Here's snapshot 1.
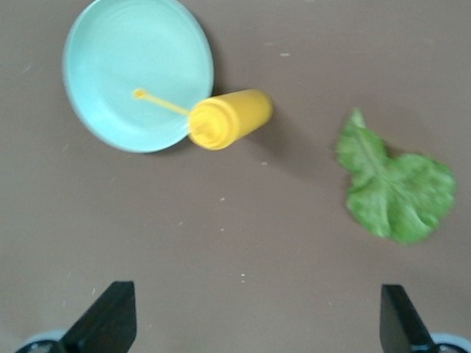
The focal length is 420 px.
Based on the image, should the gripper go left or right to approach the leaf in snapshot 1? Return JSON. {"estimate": "right"}
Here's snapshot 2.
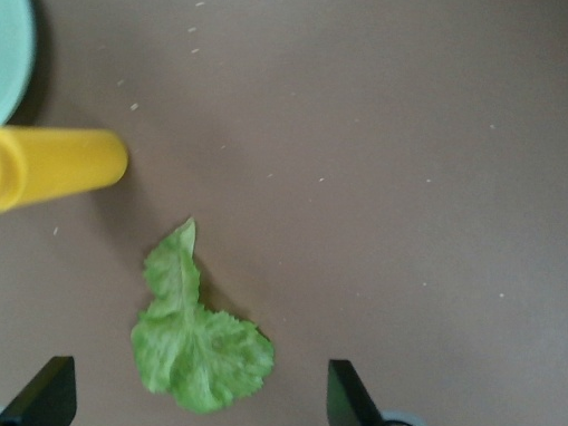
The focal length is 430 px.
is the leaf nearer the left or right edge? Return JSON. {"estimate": "left"}
